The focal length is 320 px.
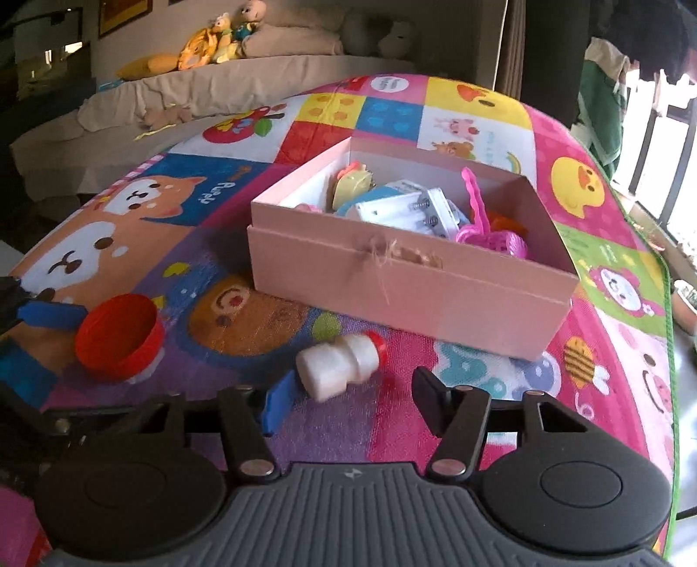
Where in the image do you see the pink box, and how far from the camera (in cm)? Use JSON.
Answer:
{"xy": [405, 288], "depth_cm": 17.8}

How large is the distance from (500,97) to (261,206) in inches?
22.83

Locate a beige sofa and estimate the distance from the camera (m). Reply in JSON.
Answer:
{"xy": [196, 87], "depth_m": 1.194}

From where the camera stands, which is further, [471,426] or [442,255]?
[442,255]

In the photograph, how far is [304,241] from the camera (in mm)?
180

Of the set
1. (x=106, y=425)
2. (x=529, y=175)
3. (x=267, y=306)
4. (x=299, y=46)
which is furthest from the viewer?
(x=299, y=46)

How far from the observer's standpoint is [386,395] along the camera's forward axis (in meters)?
0.164

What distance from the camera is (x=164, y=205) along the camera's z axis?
32.2 cm

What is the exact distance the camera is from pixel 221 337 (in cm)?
18.6

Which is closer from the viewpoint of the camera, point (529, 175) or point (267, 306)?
point (267, 306)

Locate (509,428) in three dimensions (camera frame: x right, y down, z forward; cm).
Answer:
(4.6, 3.9, 8.2)

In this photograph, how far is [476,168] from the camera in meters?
0.298

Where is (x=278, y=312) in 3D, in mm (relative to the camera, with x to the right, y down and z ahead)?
(-48, 11, 206)

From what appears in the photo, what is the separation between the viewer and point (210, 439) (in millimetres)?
124

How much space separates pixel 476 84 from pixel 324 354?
2.950ft

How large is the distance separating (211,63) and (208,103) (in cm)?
23.6

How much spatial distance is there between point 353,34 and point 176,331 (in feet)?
4.268

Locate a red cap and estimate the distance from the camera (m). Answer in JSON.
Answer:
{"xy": [382, 347], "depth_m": 0.159}

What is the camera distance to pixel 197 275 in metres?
0.229

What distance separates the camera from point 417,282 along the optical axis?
174 mm
